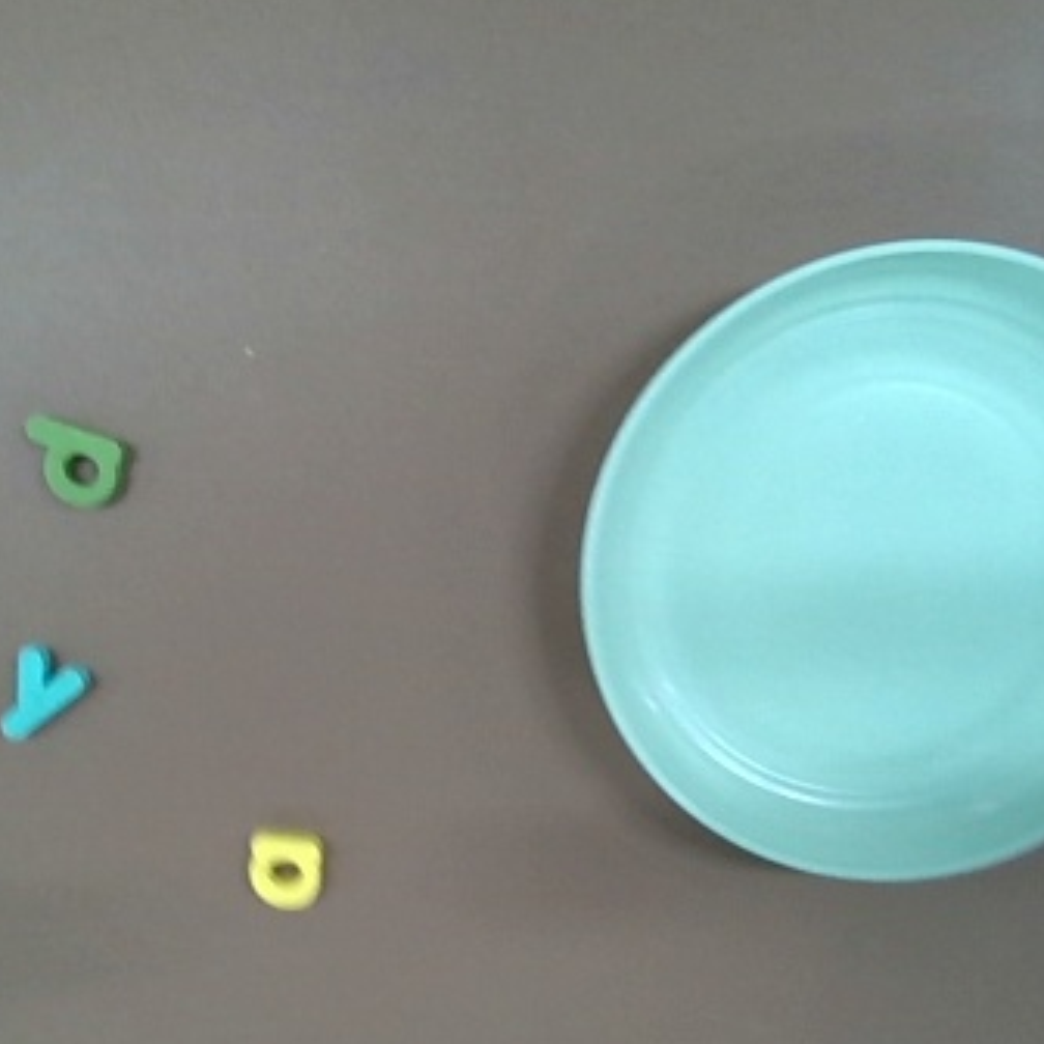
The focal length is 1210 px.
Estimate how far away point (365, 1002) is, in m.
0.44
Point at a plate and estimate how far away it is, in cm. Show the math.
Location: (911, 532)
Edges: (910, 243), (910, 877)
Span in the image = 877 - 243 = 634 px
Real span ~ 19.8 cm
Depth = focal length * real span / span in the image = 1210 * 19.8 / 634 = 37.8 cm
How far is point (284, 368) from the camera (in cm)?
38.7
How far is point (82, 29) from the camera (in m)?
0.37
